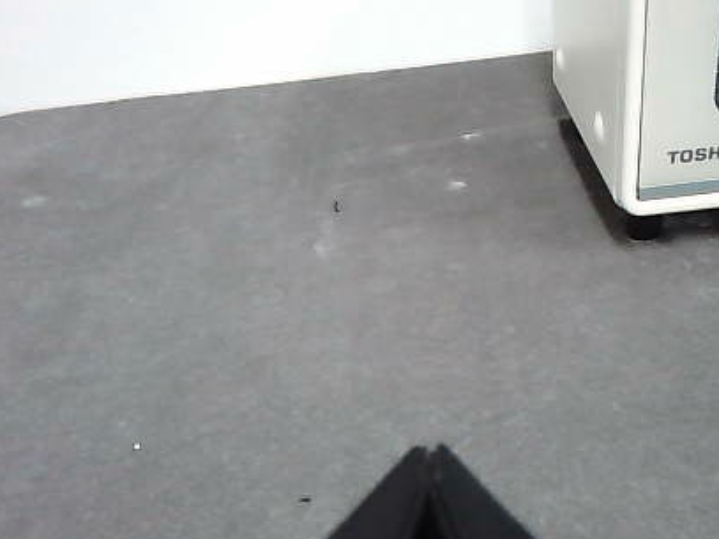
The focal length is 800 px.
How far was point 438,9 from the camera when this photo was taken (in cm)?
68.6

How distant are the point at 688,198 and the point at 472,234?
11.6 cm

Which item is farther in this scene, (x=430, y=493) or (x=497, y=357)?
(x=497, y=357)

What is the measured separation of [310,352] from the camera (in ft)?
1.20

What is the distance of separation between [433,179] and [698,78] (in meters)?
0.19

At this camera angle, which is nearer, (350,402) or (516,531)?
(516,531)

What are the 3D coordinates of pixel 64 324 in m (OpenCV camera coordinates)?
(-0.147, 0.028, 0.418)

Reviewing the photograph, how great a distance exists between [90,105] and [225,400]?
0.47 metres

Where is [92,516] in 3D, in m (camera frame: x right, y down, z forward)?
(-0.096, 0.090, 0.298)

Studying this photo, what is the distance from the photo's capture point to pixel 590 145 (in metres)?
0.45

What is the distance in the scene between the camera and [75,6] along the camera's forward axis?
2.274ft

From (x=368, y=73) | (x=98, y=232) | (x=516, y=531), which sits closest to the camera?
(x=516, y=531)

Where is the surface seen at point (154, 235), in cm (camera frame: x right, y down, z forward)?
(-12.1, -2.0, 49.2)

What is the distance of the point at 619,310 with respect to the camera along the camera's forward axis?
14.18 inches

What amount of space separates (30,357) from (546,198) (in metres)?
0.29

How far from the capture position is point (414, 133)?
58.0cm

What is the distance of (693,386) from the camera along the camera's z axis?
0.31 metres

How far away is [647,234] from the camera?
0.41m

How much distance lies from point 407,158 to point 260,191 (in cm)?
10.0

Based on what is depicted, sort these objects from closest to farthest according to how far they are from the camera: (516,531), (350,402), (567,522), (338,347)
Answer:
(516,531) < (567,522) < (350,402) < (338,347)

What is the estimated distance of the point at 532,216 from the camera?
1.470 ft

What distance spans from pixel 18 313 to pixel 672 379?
0.33m
